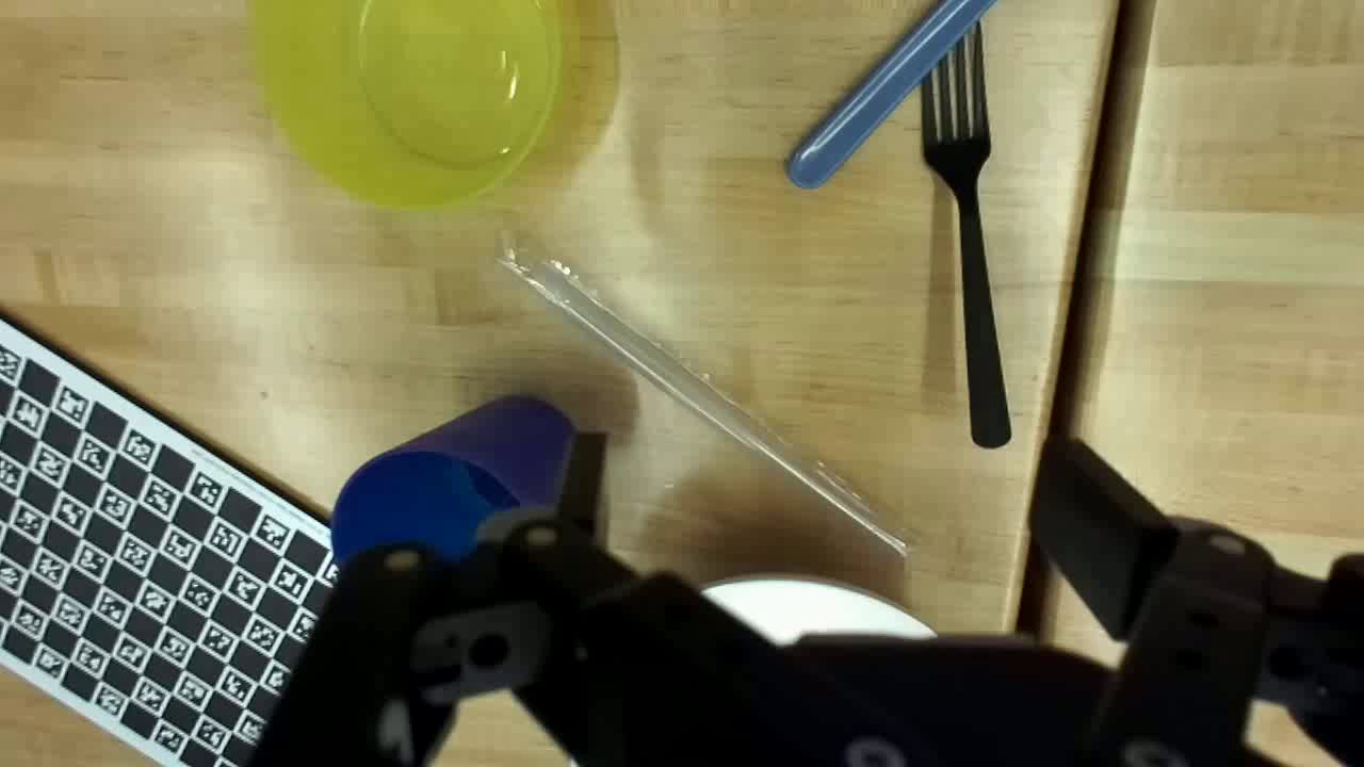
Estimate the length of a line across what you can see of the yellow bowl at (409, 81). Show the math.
Real size: about 10.8 cm
Edge pixels: (269, 103), (553, 103)
Size in the image = 553 - 269 = 284 px
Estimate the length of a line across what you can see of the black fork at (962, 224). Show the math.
Real size: about 15.0 cm
Edge pixels: (950, 53), (978, 444)
Size in the image = sqrt((978 - 950)^2 + (444 - 53)^2) = 392 px
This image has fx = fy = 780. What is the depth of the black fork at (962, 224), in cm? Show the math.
Depth = focal length * real size / size in the image = 780 * 15.0 / 392 = 29.8 cm
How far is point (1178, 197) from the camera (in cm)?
30.1
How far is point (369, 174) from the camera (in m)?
0.316
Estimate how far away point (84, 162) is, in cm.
36.6
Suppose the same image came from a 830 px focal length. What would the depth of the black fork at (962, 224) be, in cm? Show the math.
Depth = focal length * real size / size in the image = 830 * 15.0 / 392 = 31.8 cm
